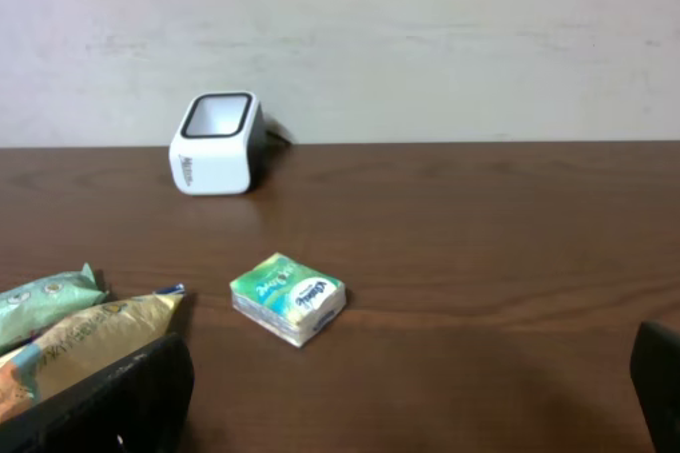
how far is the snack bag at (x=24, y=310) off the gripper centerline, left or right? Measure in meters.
Left: 0.261 meters.

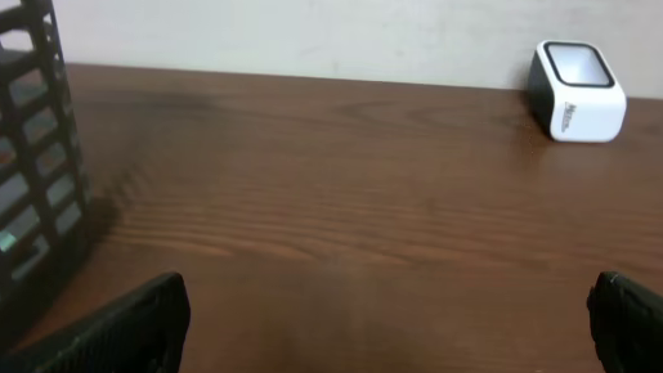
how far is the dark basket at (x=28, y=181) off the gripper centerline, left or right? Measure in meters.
Left: 0.196 meters.

